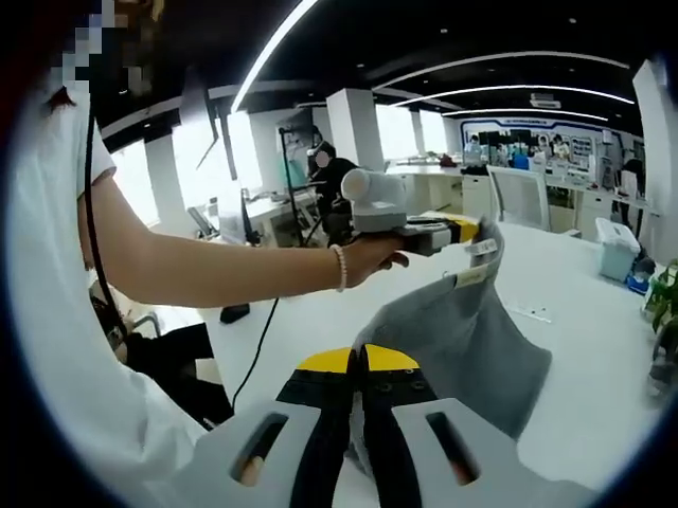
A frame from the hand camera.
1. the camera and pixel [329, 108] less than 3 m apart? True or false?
False.
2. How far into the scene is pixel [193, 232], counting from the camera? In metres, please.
3.76 m.
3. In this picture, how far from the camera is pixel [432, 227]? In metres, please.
0.26 m.
